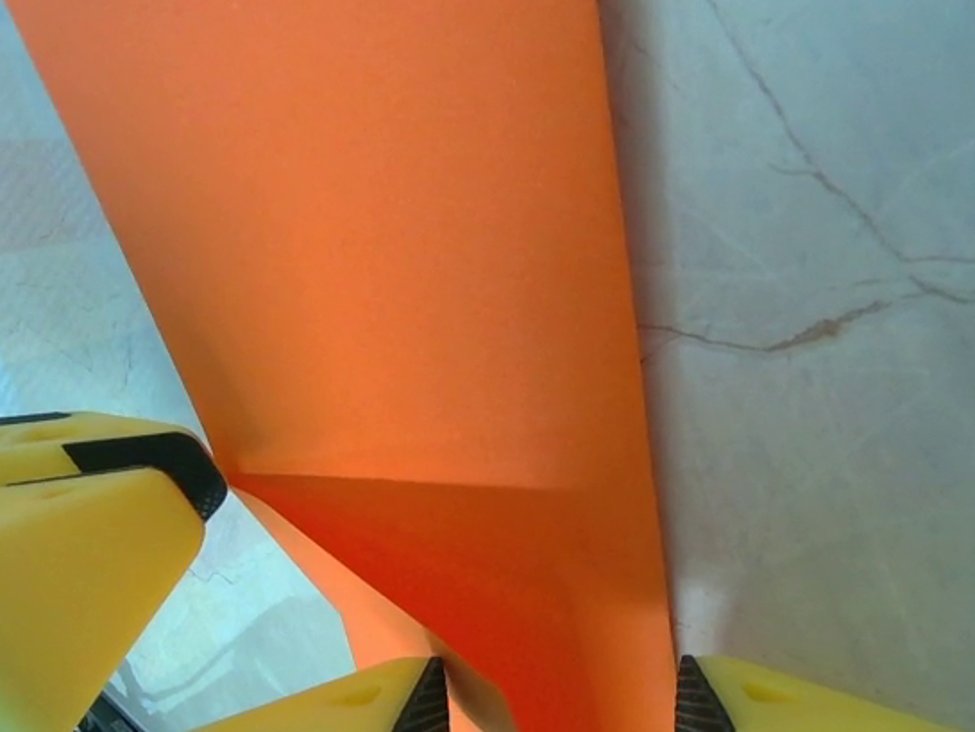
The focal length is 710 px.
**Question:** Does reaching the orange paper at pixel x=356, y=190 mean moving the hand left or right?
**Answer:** Hmm, left.

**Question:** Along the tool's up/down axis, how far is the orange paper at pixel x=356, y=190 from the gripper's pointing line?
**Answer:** Offset is 5.9 cm up.

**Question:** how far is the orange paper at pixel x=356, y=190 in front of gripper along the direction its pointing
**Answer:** About 3.1 cm, forward only.

